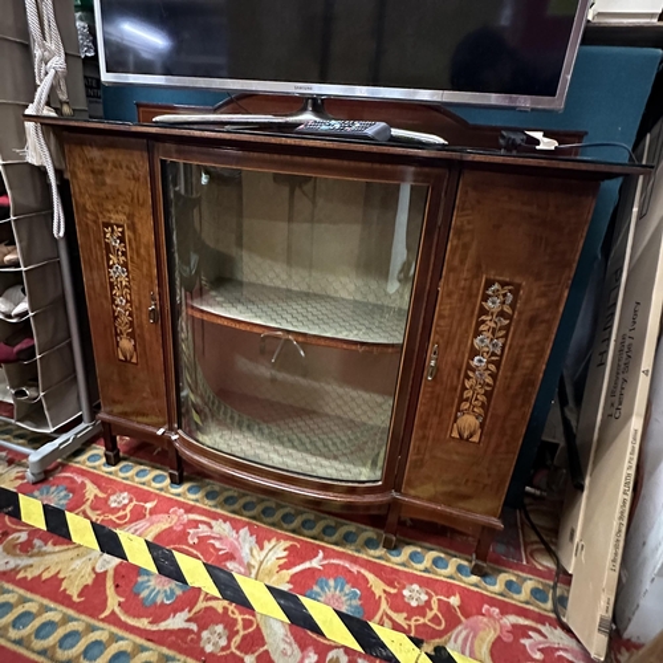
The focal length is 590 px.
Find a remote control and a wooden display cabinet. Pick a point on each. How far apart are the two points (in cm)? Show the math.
Remote control: at (346, 129), depth: about 108.9 cm
Wooden display cabinet: at (328, 304), depth: about 133.2 cm
Offset in the image plane: about 31.1 cm
Depth offset = 133.2 - 108.9 = 24.3 cm
Straight-line distance = sqrt(offset in the image plane^2 + depth offset^2) = sqrt(31.1^2 + 24.3^2) = 39.5 cm
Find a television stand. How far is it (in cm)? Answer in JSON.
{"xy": [291, 118], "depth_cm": 122.7}
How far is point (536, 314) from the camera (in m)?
1.11
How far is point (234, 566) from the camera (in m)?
1.33
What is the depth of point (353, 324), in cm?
129.6
